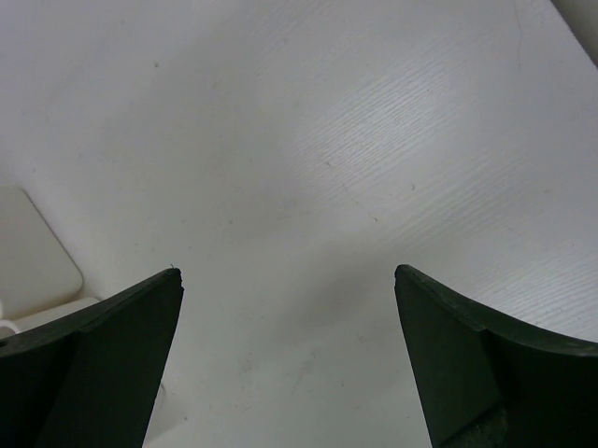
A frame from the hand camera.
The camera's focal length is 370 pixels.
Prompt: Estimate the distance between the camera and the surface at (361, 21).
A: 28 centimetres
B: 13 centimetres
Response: A

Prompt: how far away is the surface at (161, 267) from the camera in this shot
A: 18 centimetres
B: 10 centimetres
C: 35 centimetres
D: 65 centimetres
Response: C

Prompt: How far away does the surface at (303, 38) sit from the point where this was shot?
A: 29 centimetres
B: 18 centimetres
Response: A

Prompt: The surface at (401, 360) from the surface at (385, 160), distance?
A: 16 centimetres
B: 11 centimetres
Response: A

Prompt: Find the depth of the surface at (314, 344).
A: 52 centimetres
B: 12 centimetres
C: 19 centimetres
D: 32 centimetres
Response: D

